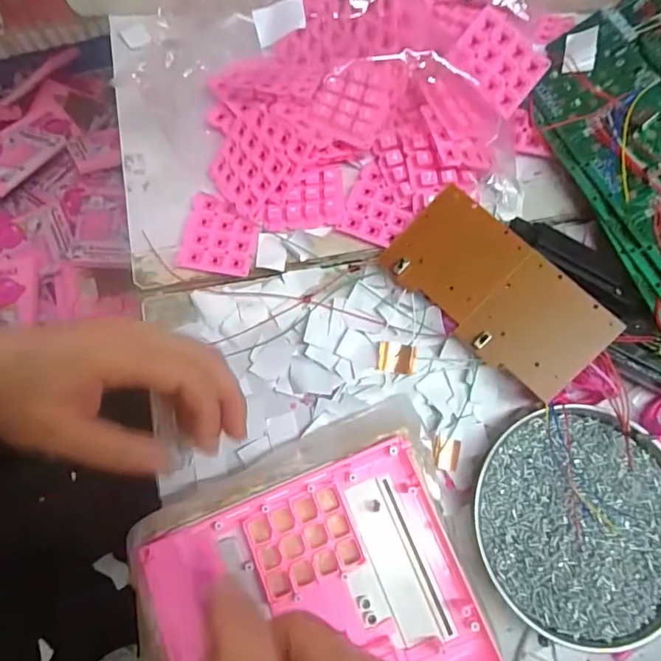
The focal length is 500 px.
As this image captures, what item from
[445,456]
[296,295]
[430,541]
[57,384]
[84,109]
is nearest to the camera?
[57,384]

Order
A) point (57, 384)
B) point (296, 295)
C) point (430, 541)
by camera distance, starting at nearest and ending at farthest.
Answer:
point (57, 384)
point (430, 541)
point (296, 295)

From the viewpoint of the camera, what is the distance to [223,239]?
354mm

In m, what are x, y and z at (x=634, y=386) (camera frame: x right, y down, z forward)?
(0.211, 0.039, 0.347)

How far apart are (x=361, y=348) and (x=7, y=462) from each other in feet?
0.931

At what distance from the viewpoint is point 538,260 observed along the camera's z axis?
32.6cm

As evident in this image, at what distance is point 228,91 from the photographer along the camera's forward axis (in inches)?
15.05

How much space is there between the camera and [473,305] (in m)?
0.331

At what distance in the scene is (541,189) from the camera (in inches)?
15.01

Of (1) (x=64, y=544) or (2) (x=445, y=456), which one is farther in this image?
(1) (x=64, y=544)

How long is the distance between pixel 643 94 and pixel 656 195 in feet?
0.243

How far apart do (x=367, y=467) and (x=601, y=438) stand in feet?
0.520

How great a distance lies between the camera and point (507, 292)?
0.326 metres

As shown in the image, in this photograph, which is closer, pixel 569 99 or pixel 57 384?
pixel 57 384

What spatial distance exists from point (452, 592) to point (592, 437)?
13.6cm

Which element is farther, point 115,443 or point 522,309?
point 522,309

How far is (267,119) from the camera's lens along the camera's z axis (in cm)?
35.1

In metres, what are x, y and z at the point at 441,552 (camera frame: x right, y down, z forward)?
(0.065, 0.130, 0.293)

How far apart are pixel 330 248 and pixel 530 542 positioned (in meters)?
0.234

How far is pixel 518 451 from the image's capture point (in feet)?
1.072

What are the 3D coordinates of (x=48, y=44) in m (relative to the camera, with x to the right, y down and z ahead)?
(-0.614, -0.622, 1.087)

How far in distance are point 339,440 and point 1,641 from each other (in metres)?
0.277

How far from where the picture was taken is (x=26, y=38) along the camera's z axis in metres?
1.060
